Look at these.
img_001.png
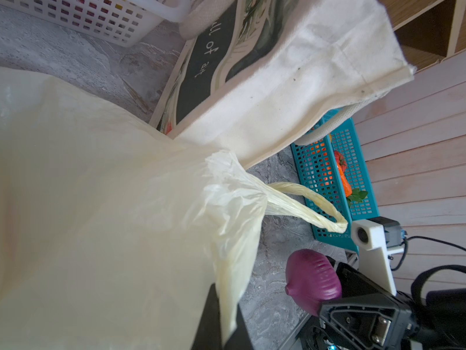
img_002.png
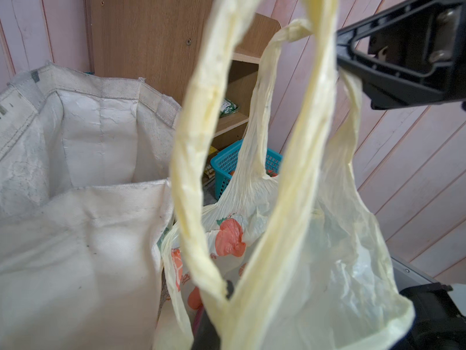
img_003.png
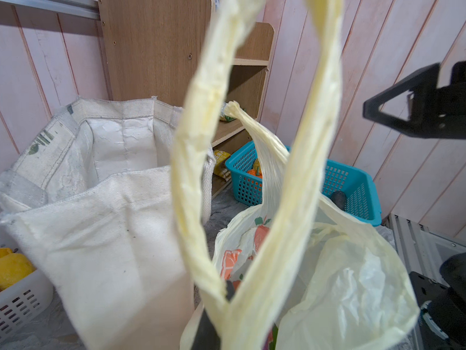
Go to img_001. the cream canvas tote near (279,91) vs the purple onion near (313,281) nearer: the cream canvas tote
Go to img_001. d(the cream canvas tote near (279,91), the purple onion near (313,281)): 21.3 cm
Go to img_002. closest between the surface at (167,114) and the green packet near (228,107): the surface at (167,114)
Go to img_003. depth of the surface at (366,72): 54.8 cm
